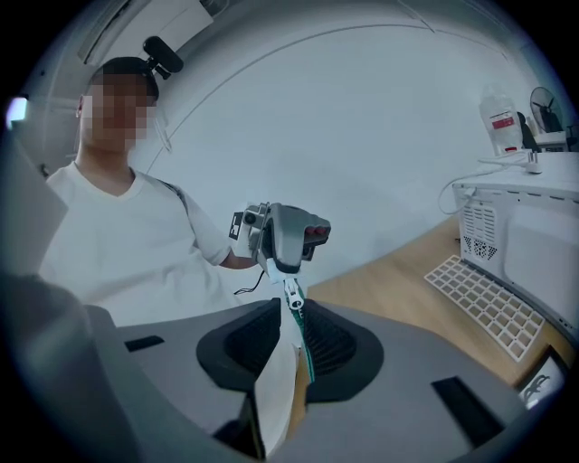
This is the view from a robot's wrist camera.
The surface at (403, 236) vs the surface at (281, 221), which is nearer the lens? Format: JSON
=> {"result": "surface at (281, 221)"}
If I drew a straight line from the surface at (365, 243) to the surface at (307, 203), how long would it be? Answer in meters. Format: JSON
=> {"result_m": 0.381}
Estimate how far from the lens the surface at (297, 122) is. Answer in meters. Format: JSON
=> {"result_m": 0.608}
